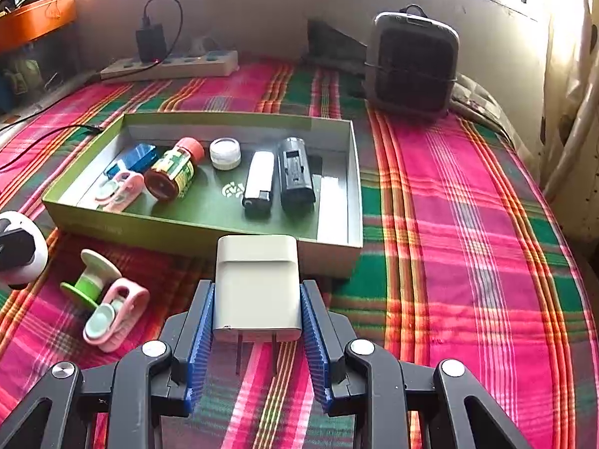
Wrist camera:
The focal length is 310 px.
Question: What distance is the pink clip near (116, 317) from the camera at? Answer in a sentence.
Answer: I'd say 6.3 inches.

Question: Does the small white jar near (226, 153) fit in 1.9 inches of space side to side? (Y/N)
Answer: Y

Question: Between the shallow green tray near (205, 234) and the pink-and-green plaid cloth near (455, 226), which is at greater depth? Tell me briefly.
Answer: Farther: the pink-and-green plaid cloth

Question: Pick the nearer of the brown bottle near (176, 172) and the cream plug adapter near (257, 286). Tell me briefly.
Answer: Looks like the cream plug adapter.

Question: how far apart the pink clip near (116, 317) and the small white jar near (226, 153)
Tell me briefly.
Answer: Close to 6.6 inches.

